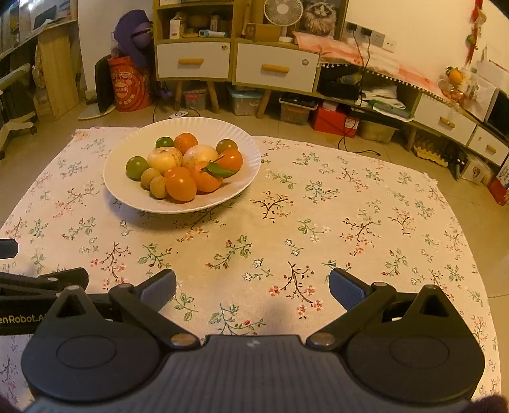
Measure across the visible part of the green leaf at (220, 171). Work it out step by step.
True size: about 3.0 cm
Edge pixels: (206, 166), (231, 176)
Apparent size = sqrt((231 - 206)^2 + (176 - 166)^2) = 27 px
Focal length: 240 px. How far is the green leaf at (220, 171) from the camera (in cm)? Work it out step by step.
Depth = focal length * true size / apparent size = 240 * 3.0 / 27 = 26.7 cm
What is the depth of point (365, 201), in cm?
31.8
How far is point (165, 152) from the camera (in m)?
0.29
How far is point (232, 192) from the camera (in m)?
0.26
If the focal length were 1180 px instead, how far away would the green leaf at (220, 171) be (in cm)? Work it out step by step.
Depth = focal length * true size / apparent size = 1180 * 3.0 / 27 = 131.1 cm
